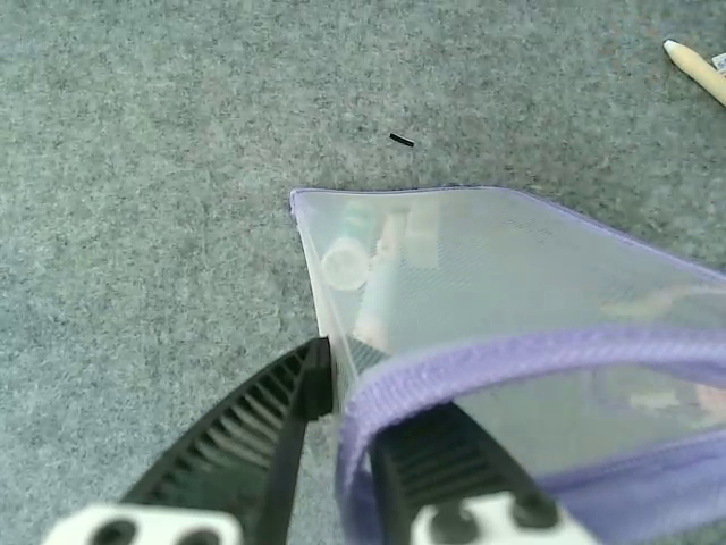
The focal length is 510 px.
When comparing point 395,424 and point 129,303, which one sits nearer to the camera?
point 395,424

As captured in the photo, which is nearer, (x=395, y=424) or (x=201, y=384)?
(x=395, y=424)

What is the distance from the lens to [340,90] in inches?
11.88

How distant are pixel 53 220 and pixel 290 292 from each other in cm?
13.8

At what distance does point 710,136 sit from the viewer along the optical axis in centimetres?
30.4

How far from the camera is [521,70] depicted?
1.005ft

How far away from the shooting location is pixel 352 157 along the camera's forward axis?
11.67 inches

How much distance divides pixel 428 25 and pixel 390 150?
3.20 inches

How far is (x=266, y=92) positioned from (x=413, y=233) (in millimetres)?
126

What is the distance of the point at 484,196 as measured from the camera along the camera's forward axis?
0.28m

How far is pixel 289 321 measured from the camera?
28.3 centimetres

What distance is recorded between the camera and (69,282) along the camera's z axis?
28.2cm

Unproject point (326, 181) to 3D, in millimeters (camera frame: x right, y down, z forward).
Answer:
(-20, -52, 294)

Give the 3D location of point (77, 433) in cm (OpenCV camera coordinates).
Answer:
(-15.0, 8.5, 27.2)

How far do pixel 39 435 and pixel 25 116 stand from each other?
179 millimetres

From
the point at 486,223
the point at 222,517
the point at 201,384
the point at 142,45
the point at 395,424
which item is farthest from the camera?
the point at 142,45

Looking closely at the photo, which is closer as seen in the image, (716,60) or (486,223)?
(486,223)

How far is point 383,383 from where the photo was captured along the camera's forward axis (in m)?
0.11

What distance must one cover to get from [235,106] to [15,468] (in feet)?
0.75

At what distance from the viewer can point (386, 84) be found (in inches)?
11.92

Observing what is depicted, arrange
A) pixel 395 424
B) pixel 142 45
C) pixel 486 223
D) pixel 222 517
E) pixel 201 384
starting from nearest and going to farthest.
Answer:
pixel 222 517 < pixel 395 424 < pixel 486 223 < pixel 201 384 < pixel 142 45

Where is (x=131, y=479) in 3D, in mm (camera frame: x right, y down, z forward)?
(-121, 109, 270)

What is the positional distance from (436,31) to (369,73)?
0.05m
